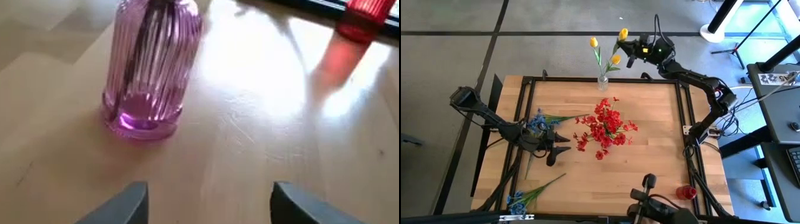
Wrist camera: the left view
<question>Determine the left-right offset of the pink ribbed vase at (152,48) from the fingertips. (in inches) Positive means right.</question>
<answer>-0.8</answer>
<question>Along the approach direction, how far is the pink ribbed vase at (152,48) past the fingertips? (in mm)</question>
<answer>171</answer>
